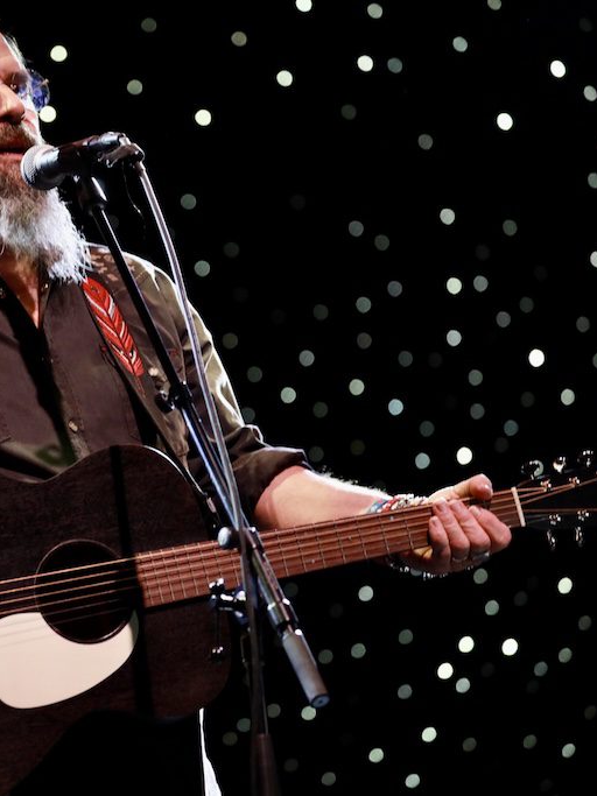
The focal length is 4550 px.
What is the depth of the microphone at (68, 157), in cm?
478.1
